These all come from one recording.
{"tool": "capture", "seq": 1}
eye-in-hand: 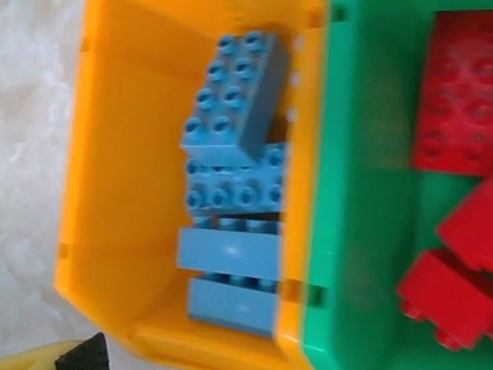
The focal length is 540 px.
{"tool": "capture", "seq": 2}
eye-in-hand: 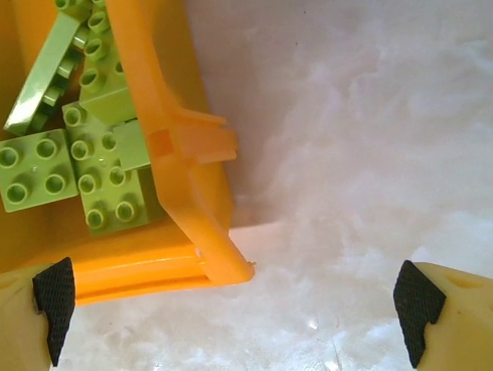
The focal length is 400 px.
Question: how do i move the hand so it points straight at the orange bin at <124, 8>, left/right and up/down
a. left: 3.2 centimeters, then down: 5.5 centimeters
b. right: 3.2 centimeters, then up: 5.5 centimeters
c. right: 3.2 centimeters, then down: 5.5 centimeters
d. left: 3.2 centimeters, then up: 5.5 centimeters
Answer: d. left: 3.2 centimeters, then up: 5.5 centimeters

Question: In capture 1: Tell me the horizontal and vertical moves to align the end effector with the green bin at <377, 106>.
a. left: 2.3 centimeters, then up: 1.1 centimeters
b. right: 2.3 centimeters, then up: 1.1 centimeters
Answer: b. right: 2.3 centimeters, then up: 1.1 centimeters

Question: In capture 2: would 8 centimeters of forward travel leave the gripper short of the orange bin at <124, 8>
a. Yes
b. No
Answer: b. No

